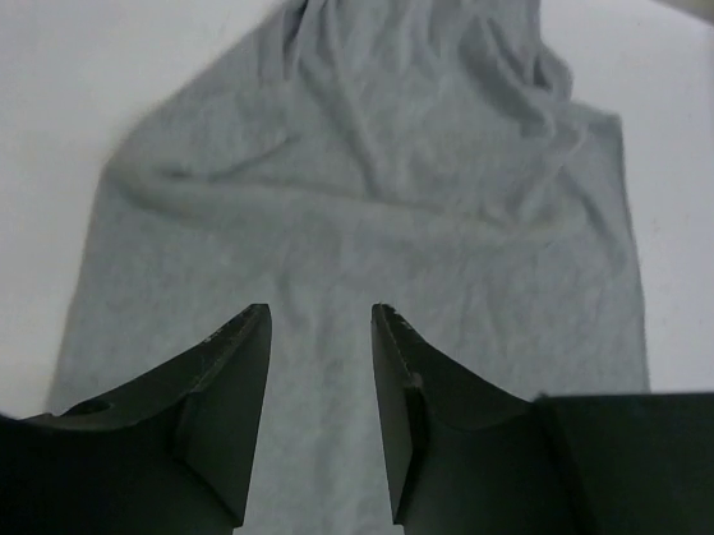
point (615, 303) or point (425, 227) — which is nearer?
point (425, 227)

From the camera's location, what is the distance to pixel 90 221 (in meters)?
0.266

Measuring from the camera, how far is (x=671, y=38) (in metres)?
0.507

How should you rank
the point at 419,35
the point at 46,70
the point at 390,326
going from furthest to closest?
the point at 419,35, the point at 46,70, the point at 390,326

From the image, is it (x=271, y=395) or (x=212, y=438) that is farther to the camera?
(x=271, y=395)

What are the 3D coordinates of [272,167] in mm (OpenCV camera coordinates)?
(-54, -63, 314)

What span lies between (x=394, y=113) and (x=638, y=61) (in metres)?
0.283

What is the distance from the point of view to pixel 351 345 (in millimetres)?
313

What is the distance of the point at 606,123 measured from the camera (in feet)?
1.458

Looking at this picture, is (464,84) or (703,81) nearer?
(464,84)

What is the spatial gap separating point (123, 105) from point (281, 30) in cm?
11.9

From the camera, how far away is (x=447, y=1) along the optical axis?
0.395 metres

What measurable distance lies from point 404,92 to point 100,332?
0.848 feet

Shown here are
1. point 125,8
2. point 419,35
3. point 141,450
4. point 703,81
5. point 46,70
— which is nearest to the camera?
point 141,450

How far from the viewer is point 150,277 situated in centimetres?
27.4

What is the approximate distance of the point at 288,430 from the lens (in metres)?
0.287

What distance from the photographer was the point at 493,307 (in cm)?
36.3

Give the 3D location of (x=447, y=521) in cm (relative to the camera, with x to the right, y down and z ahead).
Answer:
(1.1, 3.1, 6.1)

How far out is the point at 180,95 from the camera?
29.7cm

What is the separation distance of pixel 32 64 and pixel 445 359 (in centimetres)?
29.3

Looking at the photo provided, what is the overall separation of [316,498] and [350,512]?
24 mm

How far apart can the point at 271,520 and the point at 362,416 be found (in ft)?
0.253

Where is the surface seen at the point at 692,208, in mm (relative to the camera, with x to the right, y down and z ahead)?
(312, -55, 472)
